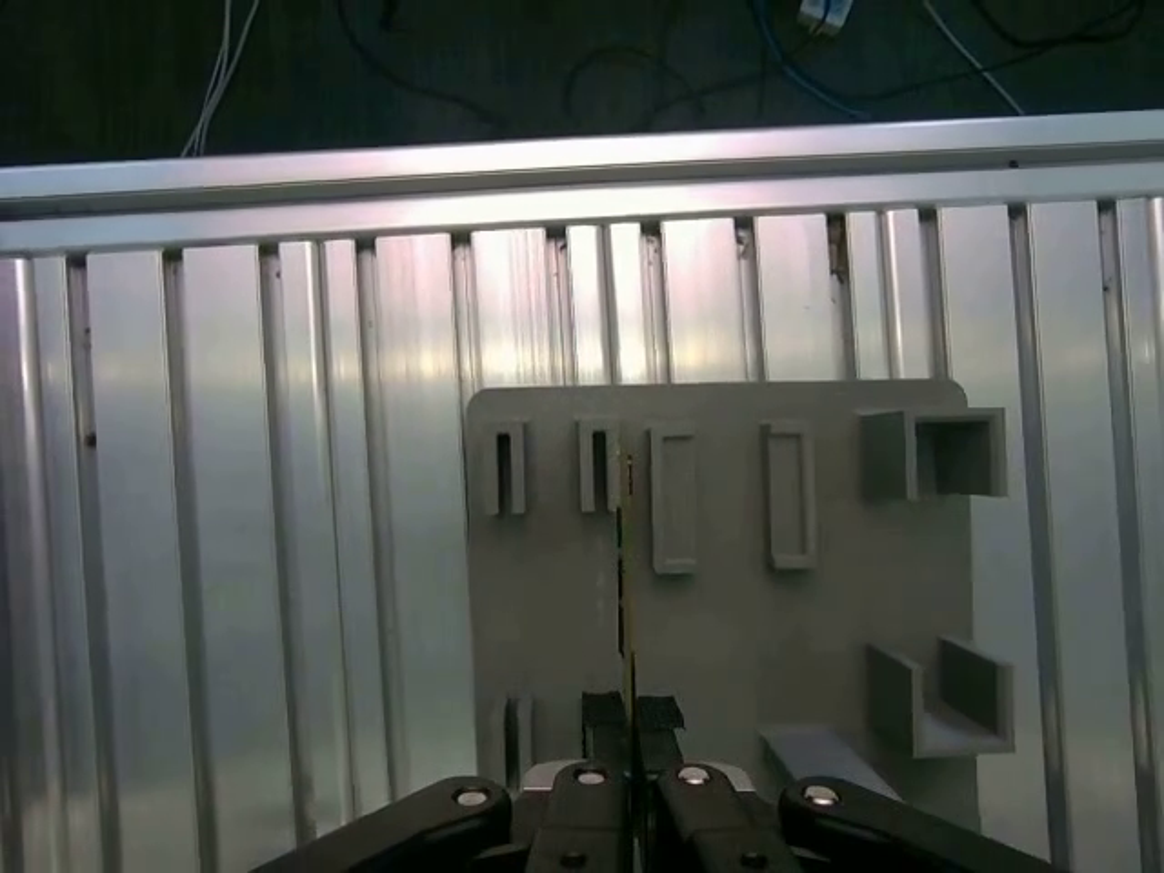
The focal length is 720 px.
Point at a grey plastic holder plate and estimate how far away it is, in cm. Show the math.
Pixel: (777, 573)
Opposite edges: (470, 562), (970, 604)
Size in pixels = sqrt((970 - 470)**2 + (604 - 562)**2) = 502 px
Real size ~ 20.7 cm
Distance from the camera = focal length * real size / size in pixels = 720 * 20.7 / 502 = 29.7 cm
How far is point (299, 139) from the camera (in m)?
1.109
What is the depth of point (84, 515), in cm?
29.5
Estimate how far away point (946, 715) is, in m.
0.275
